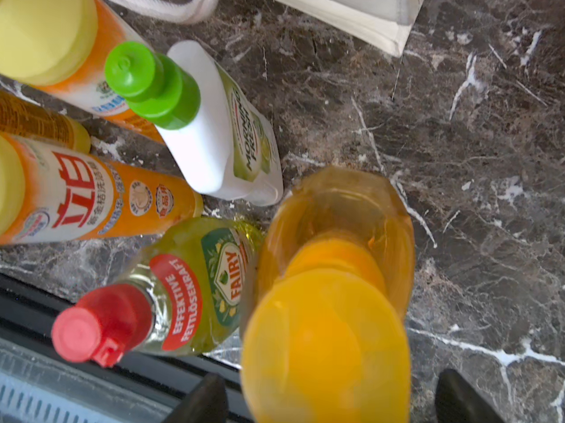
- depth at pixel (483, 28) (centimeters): 29.1
